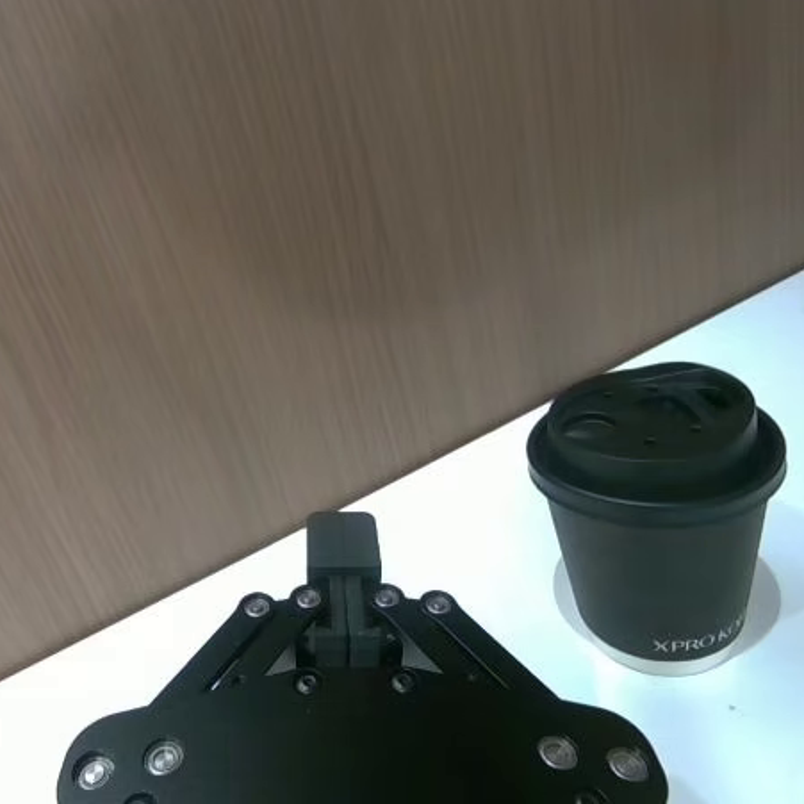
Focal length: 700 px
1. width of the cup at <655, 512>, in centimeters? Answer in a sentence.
The physical width of the cup at <655, 512> comes out to 8.0 centimeters.
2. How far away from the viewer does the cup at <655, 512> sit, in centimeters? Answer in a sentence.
Seen from the camera, the cup at <655, 512> lies at a depth of 23.1 centimeters.
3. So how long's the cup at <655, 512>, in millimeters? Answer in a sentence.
A ruler laid along the cup at <655, 512> would read about 112 millimeters.
